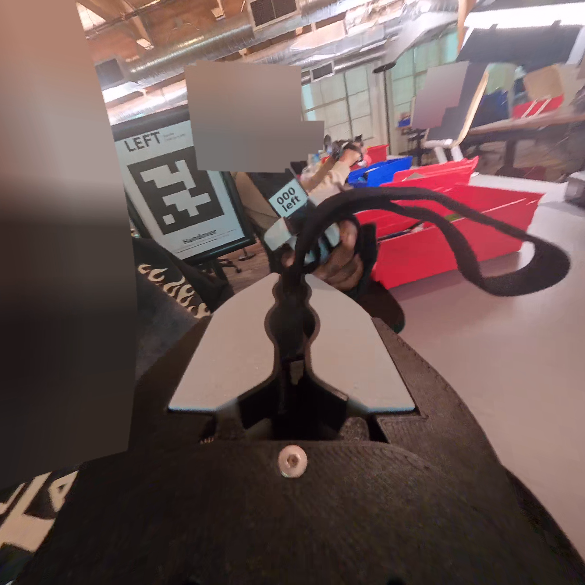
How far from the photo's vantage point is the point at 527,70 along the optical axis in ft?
6.548

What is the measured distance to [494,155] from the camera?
404.0 cm

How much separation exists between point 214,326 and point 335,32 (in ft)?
23.866

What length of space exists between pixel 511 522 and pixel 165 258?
42.0cm

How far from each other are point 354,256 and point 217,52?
517.3 centimetres

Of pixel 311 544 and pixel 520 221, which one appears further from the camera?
pixel 520 221

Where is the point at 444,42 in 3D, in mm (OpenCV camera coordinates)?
(3077, -5045, 4952)

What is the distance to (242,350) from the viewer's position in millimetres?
80

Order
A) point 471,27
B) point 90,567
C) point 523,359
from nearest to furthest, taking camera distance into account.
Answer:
point 90,567 < point 523,359 < point 471,27

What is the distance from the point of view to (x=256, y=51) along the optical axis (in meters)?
4.636

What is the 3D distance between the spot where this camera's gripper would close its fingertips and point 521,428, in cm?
26.0

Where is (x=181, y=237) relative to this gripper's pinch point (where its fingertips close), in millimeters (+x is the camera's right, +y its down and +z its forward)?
(-265, -124, 440)

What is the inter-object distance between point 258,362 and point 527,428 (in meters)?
0.286

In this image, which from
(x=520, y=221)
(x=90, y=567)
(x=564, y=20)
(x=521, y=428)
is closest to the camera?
(x=90, y=567)

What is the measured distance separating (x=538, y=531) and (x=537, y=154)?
3.980 m

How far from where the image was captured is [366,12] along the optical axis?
478.9cm

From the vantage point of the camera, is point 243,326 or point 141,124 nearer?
point 243,326

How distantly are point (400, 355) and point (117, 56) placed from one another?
17.727 feet

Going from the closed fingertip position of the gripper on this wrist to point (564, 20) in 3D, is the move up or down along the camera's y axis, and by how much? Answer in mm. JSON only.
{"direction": "up", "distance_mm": 577}

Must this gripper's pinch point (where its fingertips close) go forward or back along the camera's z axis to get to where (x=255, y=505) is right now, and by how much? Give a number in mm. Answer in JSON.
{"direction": "back", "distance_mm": 101}

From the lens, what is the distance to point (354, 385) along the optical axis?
0.069 meters

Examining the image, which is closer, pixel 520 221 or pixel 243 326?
pixel 243 326

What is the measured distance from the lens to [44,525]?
0.167 meters

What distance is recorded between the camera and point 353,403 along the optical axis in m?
0.065

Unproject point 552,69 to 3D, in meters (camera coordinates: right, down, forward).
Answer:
(1.959, -1.679, 1.852)

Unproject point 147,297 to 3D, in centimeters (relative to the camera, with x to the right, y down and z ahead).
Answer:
(-18.9, 0.7, 31.9)

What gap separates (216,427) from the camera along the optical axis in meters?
0.062
